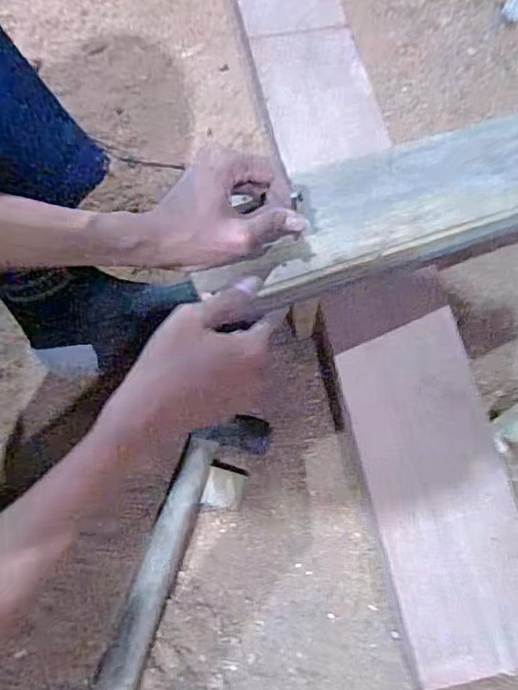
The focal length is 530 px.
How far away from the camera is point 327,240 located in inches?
18.27

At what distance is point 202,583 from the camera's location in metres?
0.457

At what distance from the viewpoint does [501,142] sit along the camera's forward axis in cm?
51.9

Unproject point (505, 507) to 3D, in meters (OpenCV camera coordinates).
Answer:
(0.201, 0.133, 0.396)

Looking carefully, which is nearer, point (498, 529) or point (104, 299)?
point (498, 529)

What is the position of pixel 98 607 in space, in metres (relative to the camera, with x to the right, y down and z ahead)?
(-0.140, 0.234, 0.461)

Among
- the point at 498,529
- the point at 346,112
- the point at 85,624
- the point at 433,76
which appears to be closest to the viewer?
the point at 498,529

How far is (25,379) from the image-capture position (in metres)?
0.559

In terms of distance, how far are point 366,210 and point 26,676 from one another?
495 millimetres

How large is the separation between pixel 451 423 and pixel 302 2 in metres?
0.522

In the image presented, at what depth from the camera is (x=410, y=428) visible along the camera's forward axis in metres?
0.446

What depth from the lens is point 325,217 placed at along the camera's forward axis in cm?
48.1

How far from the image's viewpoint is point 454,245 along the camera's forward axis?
18.13 inches

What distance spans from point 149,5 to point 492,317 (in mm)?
605

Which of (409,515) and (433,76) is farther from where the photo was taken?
(433,76)

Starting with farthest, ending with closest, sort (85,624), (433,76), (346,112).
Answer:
(433,76)
(346,112)
(85,624)

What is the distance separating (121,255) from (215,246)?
0.223 feet

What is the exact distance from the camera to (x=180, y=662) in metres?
0.433

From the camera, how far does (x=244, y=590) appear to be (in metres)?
0.453

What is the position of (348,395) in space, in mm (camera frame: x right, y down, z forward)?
(82, 48, 465)

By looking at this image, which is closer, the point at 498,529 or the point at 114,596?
the point at 498,529

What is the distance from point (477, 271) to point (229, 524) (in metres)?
0.363
